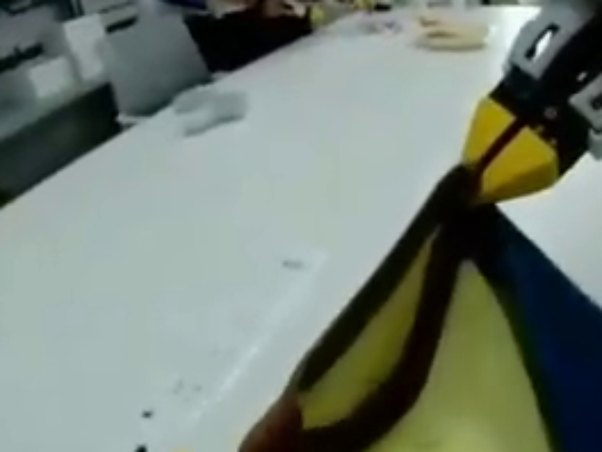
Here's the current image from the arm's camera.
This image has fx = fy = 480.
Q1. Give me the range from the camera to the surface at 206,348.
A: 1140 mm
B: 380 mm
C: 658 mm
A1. B

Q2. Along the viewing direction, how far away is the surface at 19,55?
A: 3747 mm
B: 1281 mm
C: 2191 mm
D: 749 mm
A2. C

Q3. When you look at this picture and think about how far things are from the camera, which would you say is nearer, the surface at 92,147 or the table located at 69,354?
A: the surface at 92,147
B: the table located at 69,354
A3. B

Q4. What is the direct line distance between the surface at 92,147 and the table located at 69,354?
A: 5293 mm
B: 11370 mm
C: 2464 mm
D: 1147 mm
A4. C

